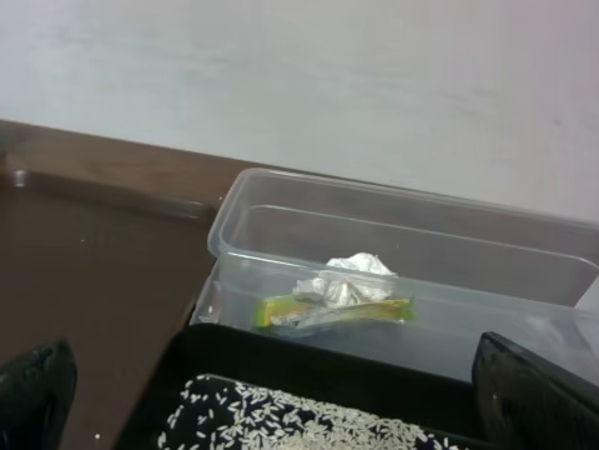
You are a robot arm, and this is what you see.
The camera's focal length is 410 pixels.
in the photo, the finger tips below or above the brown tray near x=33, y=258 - Below
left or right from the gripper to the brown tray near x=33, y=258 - Left
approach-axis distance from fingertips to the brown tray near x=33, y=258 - 9.8 in
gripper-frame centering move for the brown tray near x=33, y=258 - 8.5 in to the left; 4.4 in down
